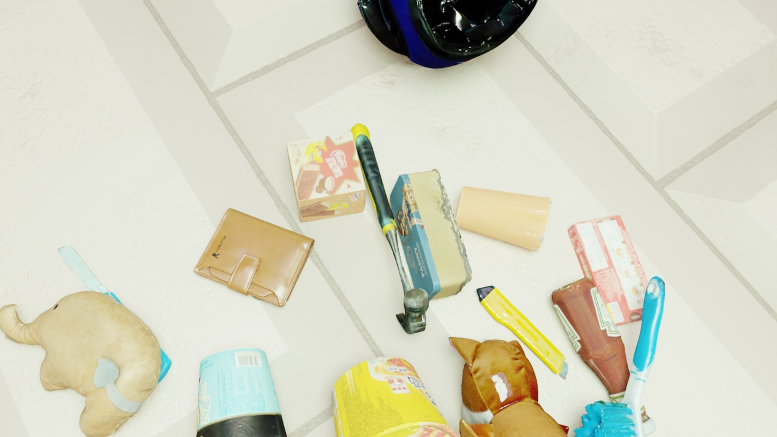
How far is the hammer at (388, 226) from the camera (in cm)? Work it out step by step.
Edges: (362, 124), (414, 334)
Actual span across the view ≈ 29.5 cm
Span in the image = sqrt((414 - 362)^2 + (334 - 124)^2) = 216 px
Focal length ≈ 560 px
Distance from the camera = focal length * actual span / span in the image = 560 * 29.5 / 216 = 76.5 cm
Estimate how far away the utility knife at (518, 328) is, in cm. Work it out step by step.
Edges: (478, 288), (566, 375)
Actual span across the view ≈ 16.7 cm
Span in the image = sqrt((566 - 478)^2 + (375 - 288)^2) = 124 px
Distance from the camera = focal length * actual span / span in the image = 560 * 16.7 / 124 = 75.4 cm
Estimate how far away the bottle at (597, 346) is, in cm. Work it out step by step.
Edges: (569, 283), (645, 435)
Actual span across the view ≈ 22.1 cm
Span in the image = sqrt((645 - 569)^2 + (435 - 283)^2) = 170 px
Distance from the camera = focal length * actual span / span in the image = 560 * 22.1 / 170 = 72.8 cm
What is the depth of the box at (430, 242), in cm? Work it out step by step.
Edges: (413, 173), (447, 296)
Actual span across the view ≈ 17.3 cm
Span in the image = sqrt((447 - 413)^2 + (296 - 173)^2) = 128 px
Distance from the camera = focal length * actual span / span in the image = 560 * 17.3 / 128 = 75.7 cm
